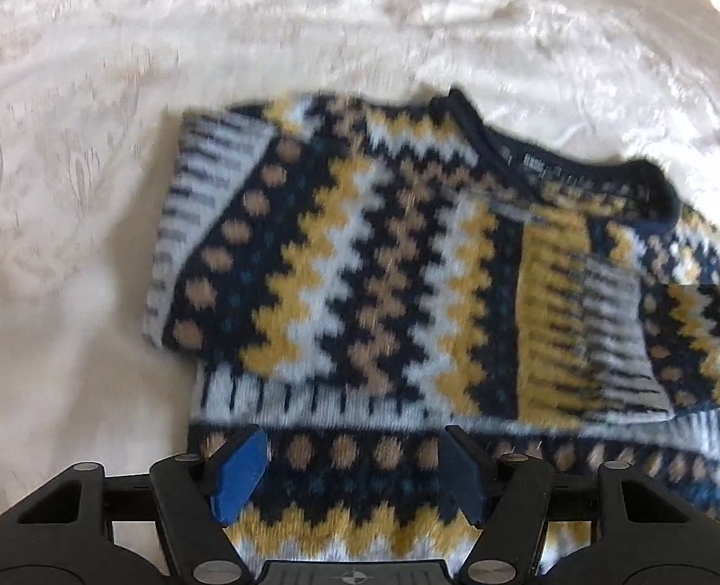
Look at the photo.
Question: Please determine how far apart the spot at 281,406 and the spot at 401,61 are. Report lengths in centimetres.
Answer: 26.9 centimeters

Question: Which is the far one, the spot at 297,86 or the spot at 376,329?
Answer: the spot at 297,86

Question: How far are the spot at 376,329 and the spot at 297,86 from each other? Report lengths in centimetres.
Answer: 17.6 centimeters

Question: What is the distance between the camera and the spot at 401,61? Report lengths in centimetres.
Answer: 31.9 centimeters

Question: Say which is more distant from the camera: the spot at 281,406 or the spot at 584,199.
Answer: the spot at 584,199

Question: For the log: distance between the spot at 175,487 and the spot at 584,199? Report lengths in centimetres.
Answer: 29.4 centimeters

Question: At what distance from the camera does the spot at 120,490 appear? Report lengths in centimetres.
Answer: 8.1 centimeters

